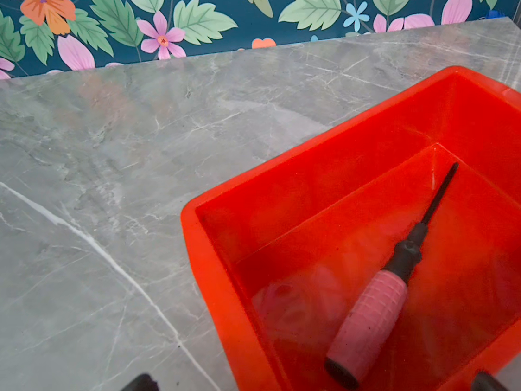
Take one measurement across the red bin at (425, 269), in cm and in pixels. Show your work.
Real size ≈ 12.6 cm
Endpoints: (310, 140), (508, 362)
Size in pixels = sqrt((508 - 310)^2 + (362 - 140)^2) = 297 px
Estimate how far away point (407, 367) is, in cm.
15.4
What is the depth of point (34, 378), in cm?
17.5
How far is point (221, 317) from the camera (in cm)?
12.2
